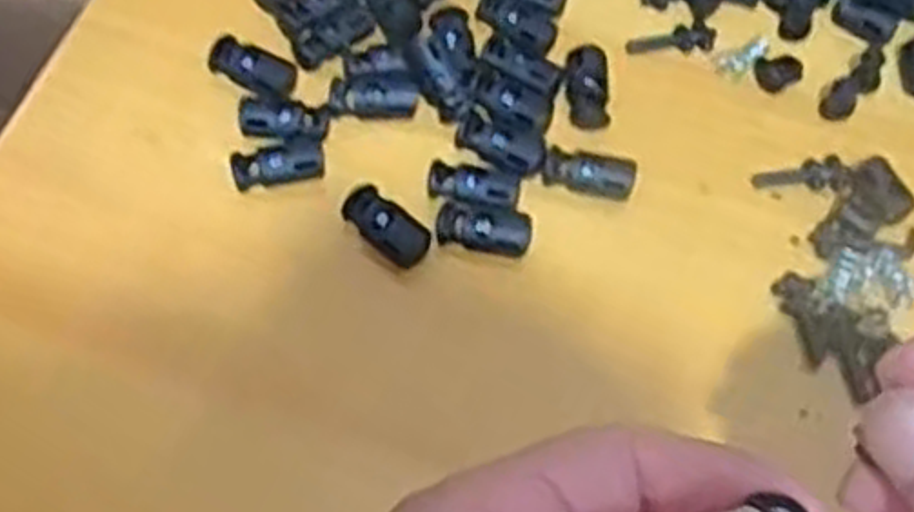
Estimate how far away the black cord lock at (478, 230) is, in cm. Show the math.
Edge pixels: (436, 220), (532, 236)
Real size ≈ 2.8 cm
Size in the image = √((532 − 436)² + (236 − 220)²) = 97 px
Focal length ≈ 1270 px
Depth = focal length × real size ÷ size in the image = 1270 × 2.8 ÷ 97 = 36.7 cm
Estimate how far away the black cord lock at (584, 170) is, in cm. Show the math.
Edge pixels: (543, 165), (635, 182)
Real size ≈ 2.8 cm
Size in the image = √((635 − 543)² + (182 − 165)²) = 94 px
Depth = focal length × real size ÷ size in the image = 1270 × 2.8 ÷ 94 = 37.8 cm
